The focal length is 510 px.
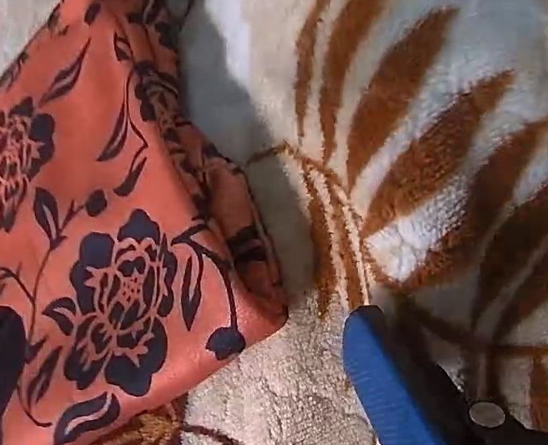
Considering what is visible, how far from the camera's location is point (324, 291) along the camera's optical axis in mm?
156

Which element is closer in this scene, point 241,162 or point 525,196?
point 525,196

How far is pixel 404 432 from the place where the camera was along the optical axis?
0.284ft

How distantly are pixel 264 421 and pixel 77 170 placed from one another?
0.436ft

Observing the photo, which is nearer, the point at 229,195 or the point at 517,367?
the point at 517,367

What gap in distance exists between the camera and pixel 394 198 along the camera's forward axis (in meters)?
0.116

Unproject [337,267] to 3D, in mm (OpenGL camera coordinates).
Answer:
(19, -13, -153)

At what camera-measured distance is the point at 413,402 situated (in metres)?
0.086

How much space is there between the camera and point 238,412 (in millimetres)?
165

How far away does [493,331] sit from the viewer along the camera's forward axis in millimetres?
115

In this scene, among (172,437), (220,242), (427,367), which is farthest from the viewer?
(172,437)

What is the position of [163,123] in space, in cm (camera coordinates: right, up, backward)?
(-4.0, 3.6, -18.2)

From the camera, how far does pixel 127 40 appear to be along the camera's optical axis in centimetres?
21.0

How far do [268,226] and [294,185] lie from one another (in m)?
0.018

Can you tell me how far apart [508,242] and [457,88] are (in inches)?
1.43

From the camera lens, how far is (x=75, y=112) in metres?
0.223

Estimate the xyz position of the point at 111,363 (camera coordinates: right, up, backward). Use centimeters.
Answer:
(-5.7, -5.3, -17.6)

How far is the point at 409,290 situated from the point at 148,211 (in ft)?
0.323

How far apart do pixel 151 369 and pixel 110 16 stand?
0.529 feet

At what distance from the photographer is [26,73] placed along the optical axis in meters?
0.258

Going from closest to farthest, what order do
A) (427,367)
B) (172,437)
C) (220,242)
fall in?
(427,367), (220,242), (172,437)

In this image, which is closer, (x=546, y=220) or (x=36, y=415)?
(x=546, y=220)

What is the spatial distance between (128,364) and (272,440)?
5.7 centimetres
